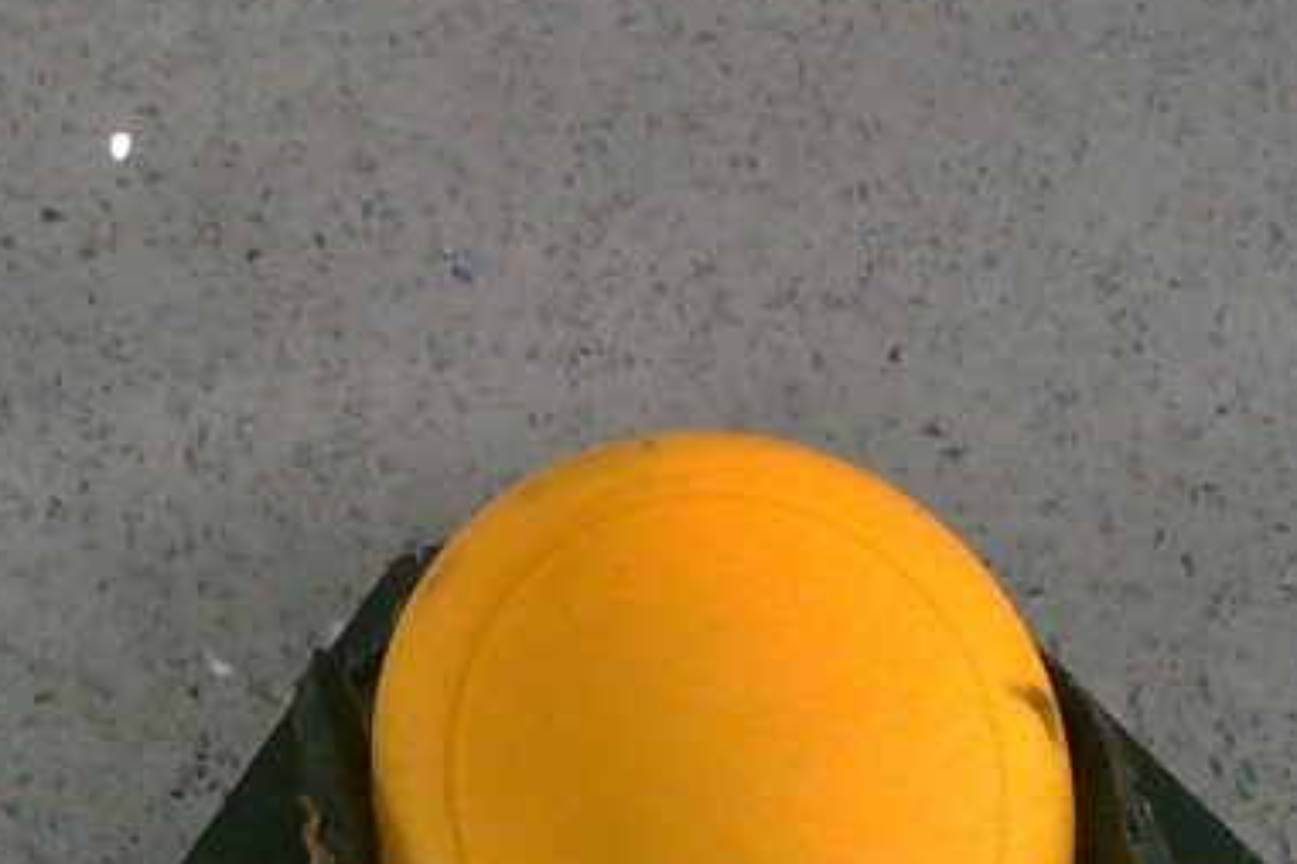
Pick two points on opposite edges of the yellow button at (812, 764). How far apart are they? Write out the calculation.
True size: about 3.7 cm
Edge pixels: (373, 764), (1070, 764)
Apparent size = 1070 - 373 = 697 px
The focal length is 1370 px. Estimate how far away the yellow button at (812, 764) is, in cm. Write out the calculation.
Distance from the camera = focal length * true size / apparent size = 1370 * 3.7 / 697 = 7.3 cm
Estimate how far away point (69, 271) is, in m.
0.200
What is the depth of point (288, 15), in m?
0.235
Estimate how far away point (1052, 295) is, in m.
0.227
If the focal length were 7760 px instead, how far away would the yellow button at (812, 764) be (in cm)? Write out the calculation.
Distance from the camera = focal length * true size / apparent size = 7760 * 3.7 / 697 = 41.2 cm
